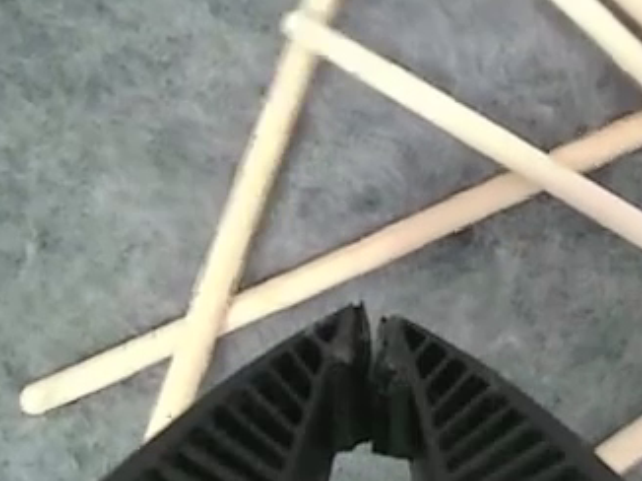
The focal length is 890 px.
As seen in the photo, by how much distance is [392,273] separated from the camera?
168 millimetres

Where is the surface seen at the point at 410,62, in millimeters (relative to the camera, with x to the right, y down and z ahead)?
(17, -34, 170)

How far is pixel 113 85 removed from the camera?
174mm

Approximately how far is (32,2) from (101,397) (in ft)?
0.248

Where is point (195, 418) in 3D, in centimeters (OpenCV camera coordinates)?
(-1.4, 2.1, 10.7)

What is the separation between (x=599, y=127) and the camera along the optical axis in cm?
16.6

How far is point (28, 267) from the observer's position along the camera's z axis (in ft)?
0.570

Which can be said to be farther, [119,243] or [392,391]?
[119,243]

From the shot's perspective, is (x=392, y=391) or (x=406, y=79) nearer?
(x=392, y=391)

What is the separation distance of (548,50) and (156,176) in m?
0.079

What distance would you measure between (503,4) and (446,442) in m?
0.095

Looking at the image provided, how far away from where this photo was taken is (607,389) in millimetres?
163

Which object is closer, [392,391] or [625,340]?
[392,391]

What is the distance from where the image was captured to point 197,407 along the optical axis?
0.110 metres

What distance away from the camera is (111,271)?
172mm

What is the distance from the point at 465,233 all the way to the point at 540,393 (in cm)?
3.3

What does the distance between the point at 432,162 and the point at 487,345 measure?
0.036 metres

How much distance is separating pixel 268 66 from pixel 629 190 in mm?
73

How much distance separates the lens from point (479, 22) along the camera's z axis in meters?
0.169

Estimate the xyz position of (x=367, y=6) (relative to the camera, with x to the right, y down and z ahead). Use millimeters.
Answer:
(9, -45, 171)

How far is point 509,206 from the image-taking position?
0.541 feet
